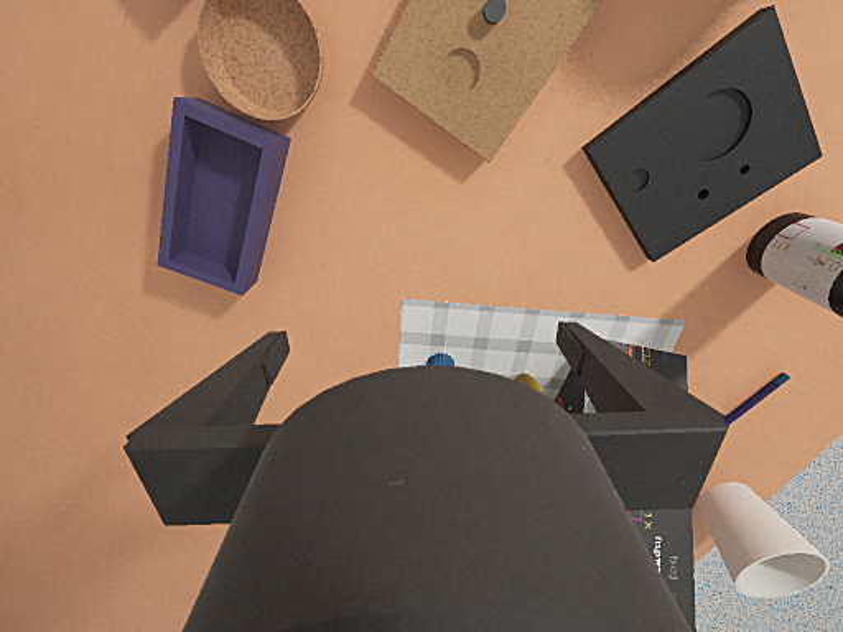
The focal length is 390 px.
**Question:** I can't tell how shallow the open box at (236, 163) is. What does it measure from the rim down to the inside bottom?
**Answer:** around 2.1 cm

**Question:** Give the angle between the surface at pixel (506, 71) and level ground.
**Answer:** around 0°

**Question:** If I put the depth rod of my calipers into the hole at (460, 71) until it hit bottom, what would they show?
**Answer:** around 0.3 cm

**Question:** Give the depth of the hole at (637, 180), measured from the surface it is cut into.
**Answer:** around 0.3 cm

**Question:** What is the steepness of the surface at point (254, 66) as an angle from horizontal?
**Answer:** around 0°

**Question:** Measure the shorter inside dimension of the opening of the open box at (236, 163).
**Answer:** around 4.6 cm

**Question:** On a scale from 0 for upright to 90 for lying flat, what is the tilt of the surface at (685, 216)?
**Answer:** around 90°

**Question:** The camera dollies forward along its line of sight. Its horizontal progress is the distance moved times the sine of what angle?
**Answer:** around 29°

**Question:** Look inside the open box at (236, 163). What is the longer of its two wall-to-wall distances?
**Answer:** around 9.7 cm

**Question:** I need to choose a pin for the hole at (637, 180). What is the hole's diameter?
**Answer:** around 1.4 cm

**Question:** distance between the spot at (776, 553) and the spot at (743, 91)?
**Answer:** around 37.6 cm

